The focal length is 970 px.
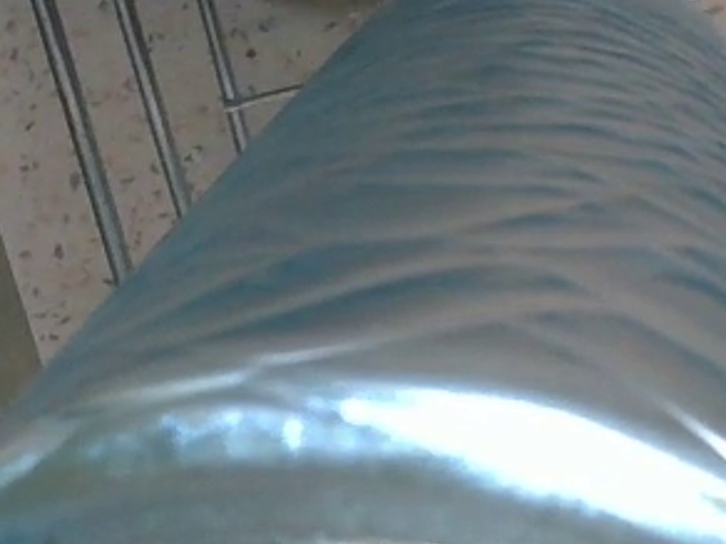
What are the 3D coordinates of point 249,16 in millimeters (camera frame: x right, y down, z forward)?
(-26, -60, 230)

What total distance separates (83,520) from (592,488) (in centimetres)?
3.2

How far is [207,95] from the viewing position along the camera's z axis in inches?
9.27

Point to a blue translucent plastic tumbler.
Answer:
[473, 339]

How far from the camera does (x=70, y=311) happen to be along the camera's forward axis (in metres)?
0.250

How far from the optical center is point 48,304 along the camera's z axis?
0.251 m

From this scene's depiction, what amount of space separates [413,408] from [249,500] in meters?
0.012

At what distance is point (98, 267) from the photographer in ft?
0.811

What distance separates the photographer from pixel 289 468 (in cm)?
5.9

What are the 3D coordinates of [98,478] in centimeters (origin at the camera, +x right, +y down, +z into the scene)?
(-1.6, 1.3, 6.1)

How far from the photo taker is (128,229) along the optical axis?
244mm

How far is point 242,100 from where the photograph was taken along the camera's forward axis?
0.767 feet

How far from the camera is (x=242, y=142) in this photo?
0.237 meters
